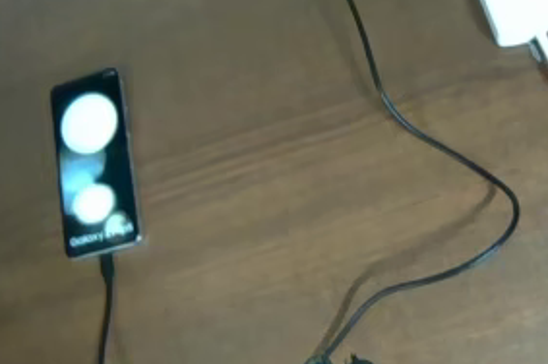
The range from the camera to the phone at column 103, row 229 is 21.3 inches.
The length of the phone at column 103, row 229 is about 6.5 inches.
